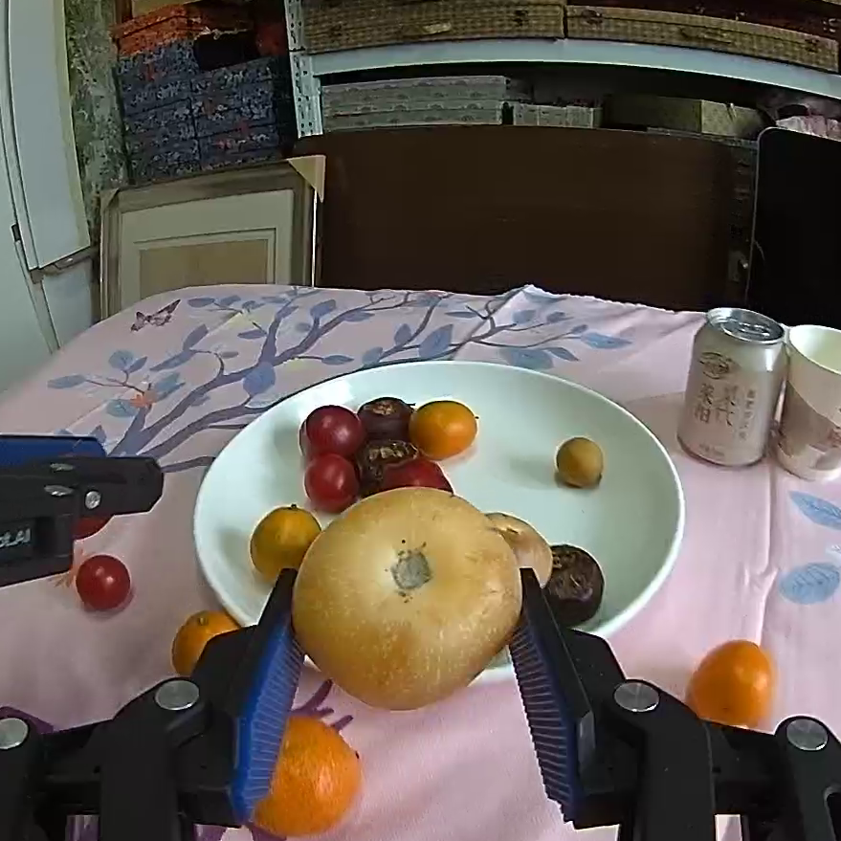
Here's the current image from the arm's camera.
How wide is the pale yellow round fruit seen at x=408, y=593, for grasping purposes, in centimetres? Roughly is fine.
4
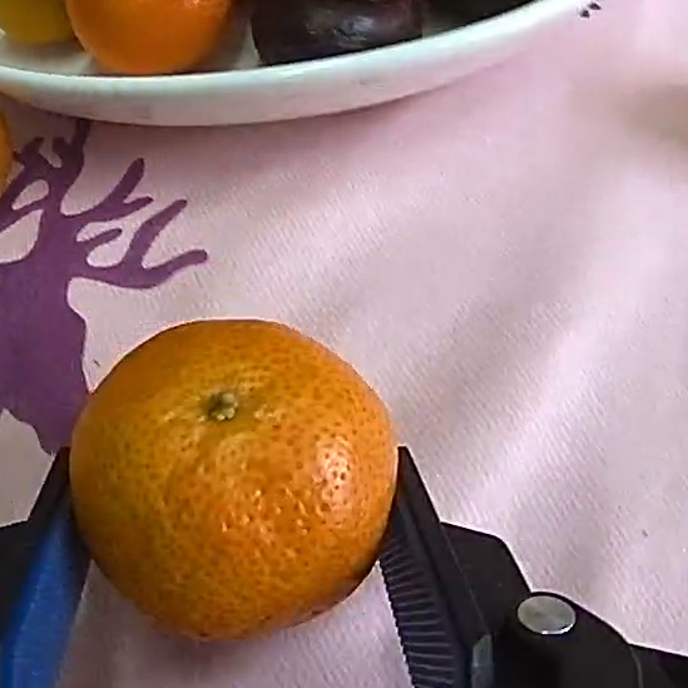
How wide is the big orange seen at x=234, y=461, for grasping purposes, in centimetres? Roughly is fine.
4
